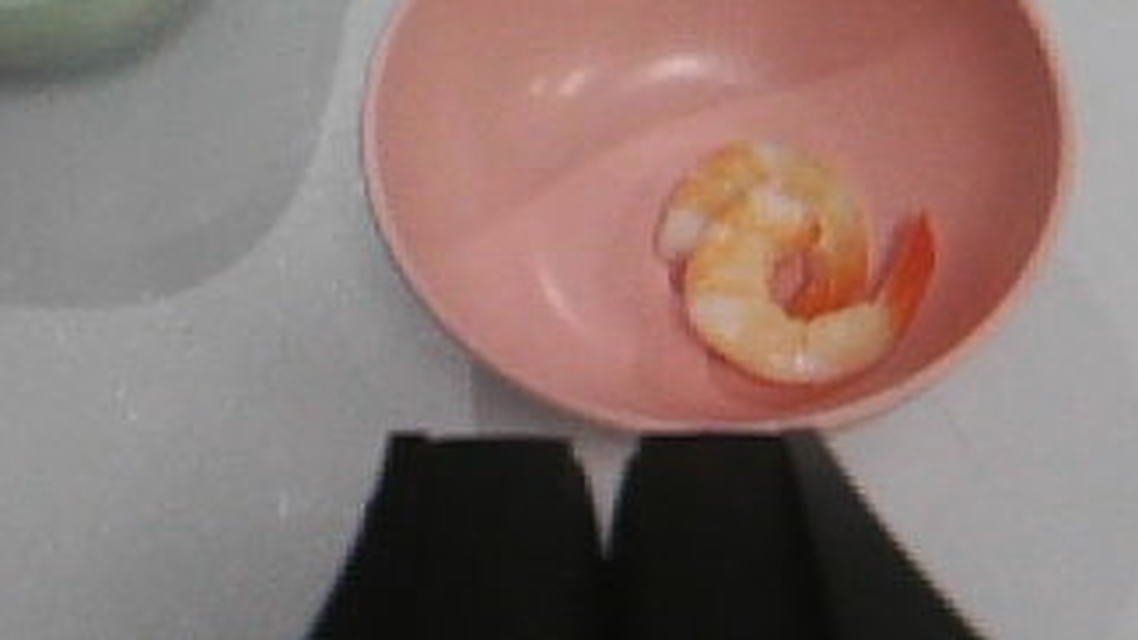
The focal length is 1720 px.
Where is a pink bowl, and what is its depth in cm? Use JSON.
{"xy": [649, 8], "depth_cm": 38.7}
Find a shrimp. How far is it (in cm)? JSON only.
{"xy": [831, 260], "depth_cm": 36.0}
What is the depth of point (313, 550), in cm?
35.1
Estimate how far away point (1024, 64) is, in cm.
34.1
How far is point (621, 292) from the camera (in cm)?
36.7
